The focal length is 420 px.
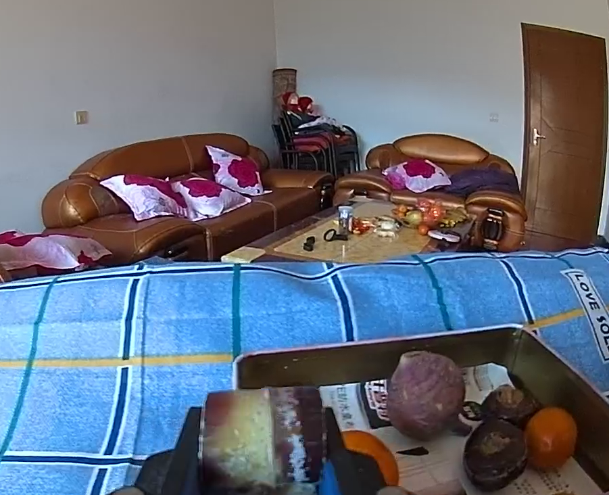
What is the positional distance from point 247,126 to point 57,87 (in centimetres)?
206.9

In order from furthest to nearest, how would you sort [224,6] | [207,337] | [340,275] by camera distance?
[224,6]
[340,275]
[207,337]

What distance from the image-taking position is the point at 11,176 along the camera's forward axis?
1.940 metres

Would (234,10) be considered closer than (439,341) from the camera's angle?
No

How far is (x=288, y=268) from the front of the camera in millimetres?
341

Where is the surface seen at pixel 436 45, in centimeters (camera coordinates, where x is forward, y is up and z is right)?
(369.4, 207.3, 136.1)

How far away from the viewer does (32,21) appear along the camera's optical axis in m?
1.878

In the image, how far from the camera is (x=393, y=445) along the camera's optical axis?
0.705 feet

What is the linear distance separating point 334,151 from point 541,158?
2.093 meters

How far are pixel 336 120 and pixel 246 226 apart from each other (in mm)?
2336

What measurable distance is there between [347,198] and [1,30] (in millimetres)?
2779

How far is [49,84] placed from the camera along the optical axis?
2.089 m

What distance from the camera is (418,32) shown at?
3727 mm

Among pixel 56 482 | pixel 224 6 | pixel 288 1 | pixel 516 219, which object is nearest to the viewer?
pixel 56 482

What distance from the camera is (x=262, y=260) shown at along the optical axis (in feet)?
4.879

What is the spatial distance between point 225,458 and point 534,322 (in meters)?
0.299

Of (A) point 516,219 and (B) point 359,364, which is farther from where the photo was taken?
(A) point 516,219

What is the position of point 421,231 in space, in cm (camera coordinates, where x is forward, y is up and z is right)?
(182.0, 8.2, 52.7)

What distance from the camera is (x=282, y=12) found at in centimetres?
417.5

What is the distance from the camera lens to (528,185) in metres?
3.701

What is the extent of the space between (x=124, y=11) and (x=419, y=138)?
2.743m

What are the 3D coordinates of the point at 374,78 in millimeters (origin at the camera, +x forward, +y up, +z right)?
(4026, 1775, 745)

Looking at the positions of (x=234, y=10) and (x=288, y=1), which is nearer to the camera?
(x=234, y=10)
